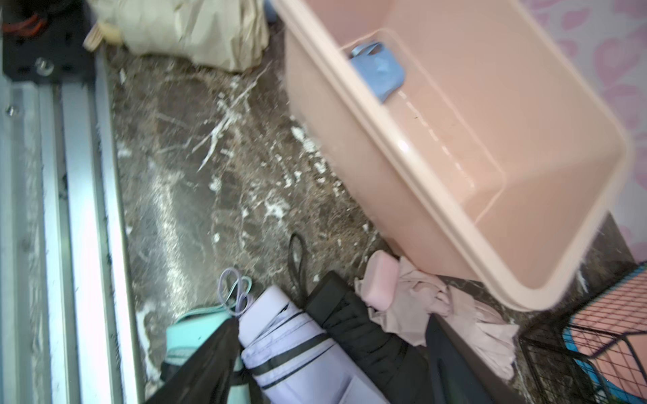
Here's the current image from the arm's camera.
- the black umbrella at <361, 325> left-right relation to gripper: right
- wrist-cam gripper alignment to the lilac umbrella at <290, 336> (millimetres; use signs: + is left and up): (+32, -98)
- fingertip approach distance the lilac umbrella at <290, 336> (millimetres): 67
- the black umbrella at <361, 325> forward offset from the fingertips along the gripper's pointing direction (millimetres): 84
